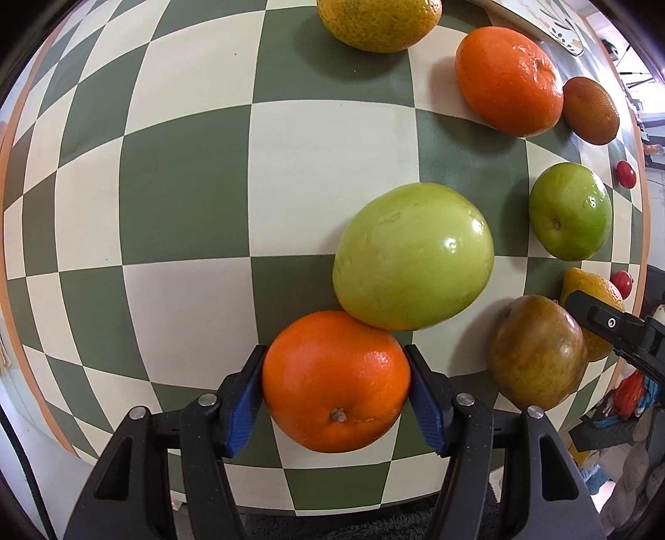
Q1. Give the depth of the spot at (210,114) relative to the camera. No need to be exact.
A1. Along the camera's viewing axis, the spot at (210,114) is 9 cm out.

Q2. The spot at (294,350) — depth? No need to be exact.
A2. In camera coordinates, the spot at (294,350) has a depth of 8 cm.

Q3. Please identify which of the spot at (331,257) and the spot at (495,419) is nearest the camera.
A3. Weighing the spot at (331,257) against the spot at (495,419) for camera distance, the nearer is the spot at (495,419).

